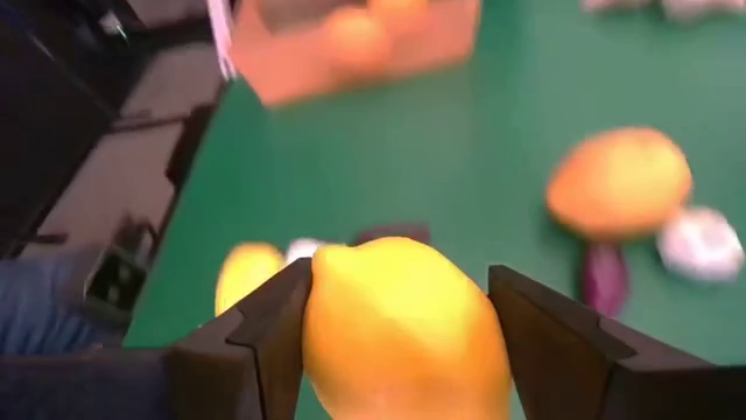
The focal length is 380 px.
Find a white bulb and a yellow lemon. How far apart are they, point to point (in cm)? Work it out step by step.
White bulb: pixel (701, 249), depth ≈ 20.1 cm
Yellow lemon: pixel (254, 261), depth ≈ 23.5 cm
Gap in the image plane ≈ 25.1 cm
Depth gap = 23.5 − 20.1 = 3.4 cm
Straight-line distance = √(gap in the image plane² + depth gap²) = √(25.1² + 3.4²) = 25.3 cm
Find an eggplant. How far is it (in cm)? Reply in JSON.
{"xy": [604, 267], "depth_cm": 20.8}
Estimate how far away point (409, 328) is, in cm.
8.0
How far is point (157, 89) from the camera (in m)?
2.388
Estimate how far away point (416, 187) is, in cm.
30.1
